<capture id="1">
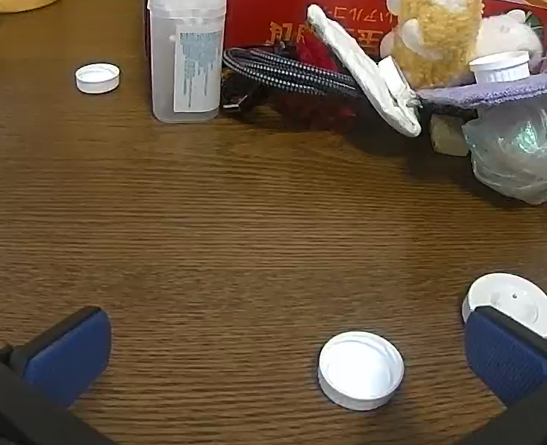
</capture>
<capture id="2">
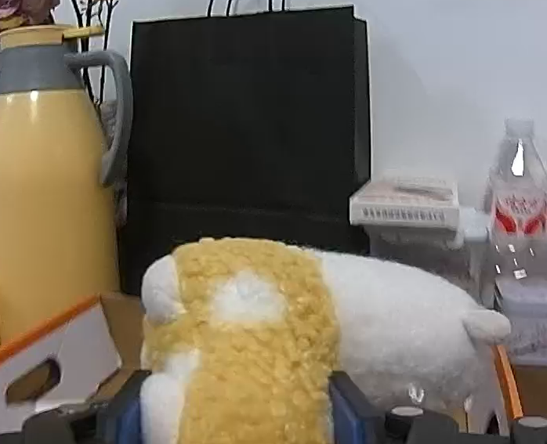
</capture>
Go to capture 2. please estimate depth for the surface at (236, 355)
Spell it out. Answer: thirteen centimetres
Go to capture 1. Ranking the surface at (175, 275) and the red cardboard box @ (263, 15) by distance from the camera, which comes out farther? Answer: the red cardboard box @ (263, 15)
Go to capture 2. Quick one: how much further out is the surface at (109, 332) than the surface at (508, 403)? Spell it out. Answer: eighteen centimetres
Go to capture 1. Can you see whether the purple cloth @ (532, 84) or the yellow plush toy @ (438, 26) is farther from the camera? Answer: the yellow plush toy
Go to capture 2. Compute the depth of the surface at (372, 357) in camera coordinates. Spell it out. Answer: fifteen centimetres
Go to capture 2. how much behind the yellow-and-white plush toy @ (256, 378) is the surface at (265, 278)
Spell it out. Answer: three centimetres
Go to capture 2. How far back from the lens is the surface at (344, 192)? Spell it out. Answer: fifty-five centimetres
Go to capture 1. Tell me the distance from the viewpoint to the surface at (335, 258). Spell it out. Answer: twenty-five centimetres
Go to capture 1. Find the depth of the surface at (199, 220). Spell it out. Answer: twenty-six centimetres
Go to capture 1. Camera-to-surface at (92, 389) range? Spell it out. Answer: eighteen centimetres
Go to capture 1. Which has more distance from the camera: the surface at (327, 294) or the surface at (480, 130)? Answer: the surface at (480, 130)
